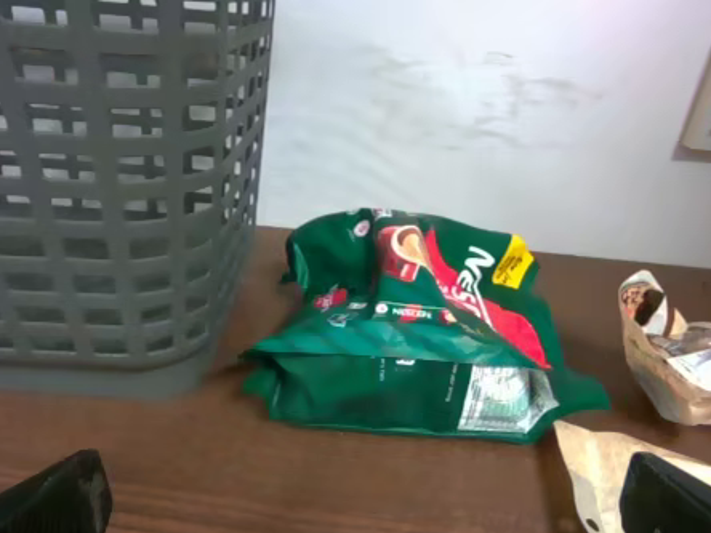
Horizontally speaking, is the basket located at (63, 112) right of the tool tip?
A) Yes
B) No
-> B) No
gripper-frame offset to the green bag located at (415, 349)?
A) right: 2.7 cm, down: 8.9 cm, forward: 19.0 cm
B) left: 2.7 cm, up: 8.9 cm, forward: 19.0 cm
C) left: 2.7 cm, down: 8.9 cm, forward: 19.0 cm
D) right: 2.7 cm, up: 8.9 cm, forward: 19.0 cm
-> A) right: 2.7 cm, down: 8.9 cm, forward: 19.0 cm
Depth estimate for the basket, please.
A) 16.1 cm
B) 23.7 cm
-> B) 23.7 cm
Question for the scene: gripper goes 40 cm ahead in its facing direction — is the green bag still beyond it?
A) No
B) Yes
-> A) No
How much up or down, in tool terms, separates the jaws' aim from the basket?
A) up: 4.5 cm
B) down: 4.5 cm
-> A) up: 4.5 cm
